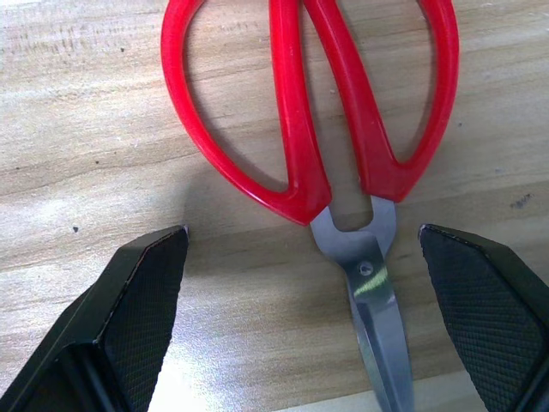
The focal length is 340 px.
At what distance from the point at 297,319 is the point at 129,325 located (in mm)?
56

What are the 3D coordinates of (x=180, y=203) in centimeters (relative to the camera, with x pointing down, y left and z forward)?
(-0.1, 2.9, 10.6)

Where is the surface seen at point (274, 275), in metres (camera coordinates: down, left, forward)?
(0.022, -0.001, 0.107)

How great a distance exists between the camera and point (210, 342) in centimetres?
10.5

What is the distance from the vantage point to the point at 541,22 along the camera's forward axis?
0.386 ft

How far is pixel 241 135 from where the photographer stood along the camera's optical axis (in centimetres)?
10.9

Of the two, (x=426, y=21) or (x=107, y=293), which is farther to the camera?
(x=426, y=21)

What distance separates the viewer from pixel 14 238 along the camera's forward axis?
0.103 m

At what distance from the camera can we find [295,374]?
10.6 centimetres

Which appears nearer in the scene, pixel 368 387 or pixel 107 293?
pixel 107 293

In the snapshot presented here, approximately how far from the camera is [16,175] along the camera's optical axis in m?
0.103

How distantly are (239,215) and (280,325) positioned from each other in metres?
0.037

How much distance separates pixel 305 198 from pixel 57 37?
9.4cm

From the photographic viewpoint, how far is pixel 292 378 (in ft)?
0.348

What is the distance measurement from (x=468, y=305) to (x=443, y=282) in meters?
0.011

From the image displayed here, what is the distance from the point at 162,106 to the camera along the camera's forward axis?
0.352ft

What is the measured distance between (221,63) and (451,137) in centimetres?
8.0

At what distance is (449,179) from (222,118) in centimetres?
7.8

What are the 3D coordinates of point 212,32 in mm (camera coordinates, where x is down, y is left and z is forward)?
(-57, 19, 109)

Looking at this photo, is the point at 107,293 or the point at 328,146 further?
the point at 328,146

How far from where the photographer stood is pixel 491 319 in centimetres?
7.0
